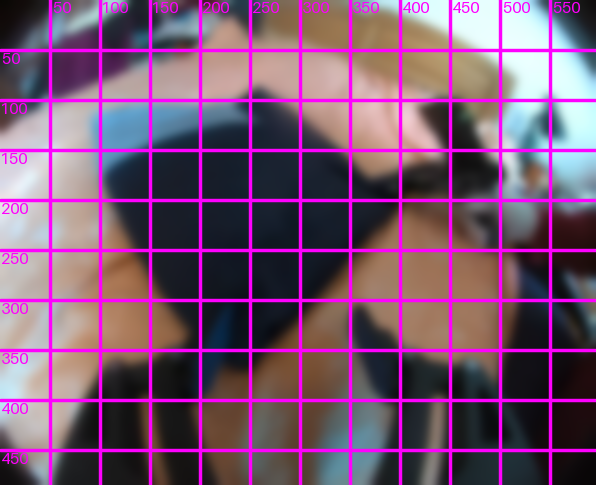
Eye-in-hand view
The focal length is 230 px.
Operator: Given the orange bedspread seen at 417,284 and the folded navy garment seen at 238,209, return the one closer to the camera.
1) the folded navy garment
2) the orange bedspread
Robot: 1) the folded navy garment
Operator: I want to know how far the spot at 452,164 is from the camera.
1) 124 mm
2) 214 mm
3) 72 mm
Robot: 2) 214 mm
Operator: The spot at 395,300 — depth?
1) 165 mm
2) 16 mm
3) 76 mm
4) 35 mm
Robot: 1) 165 mm
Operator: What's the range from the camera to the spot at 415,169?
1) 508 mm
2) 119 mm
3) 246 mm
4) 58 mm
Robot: 3) 246 mm
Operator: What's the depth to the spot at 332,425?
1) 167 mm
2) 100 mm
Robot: 2) 100 mm
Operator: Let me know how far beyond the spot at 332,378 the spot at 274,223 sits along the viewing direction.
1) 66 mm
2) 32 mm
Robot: 2) 32 mm
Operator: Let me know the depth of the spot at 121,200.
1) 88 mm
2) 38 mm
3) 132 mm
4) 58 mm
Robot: 3) 132 mm
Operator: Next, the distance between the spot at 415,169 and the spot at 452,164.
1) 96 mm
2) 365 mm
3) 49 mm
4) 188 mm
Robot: 3) 49 mm
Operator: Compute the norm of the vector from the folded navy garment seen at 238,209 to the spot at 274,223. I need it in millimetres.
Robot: 26 mm
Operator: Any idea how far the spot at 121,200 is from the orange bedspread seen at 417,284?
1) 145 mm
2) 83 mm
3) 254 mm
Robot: 3) 254 mm
